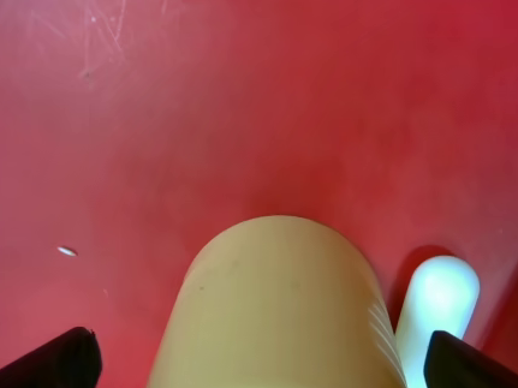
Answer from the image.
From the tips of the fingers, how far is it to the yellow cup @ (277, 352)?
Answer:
1.9 centimeters.
